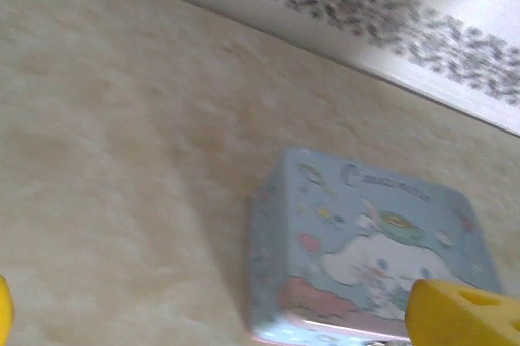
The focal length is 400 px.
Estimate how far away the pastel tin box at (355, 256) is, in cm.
29.2
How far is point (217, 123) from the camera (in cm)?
39.5
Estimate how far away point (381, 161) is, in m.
0.441
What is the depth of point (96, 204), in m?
0.307
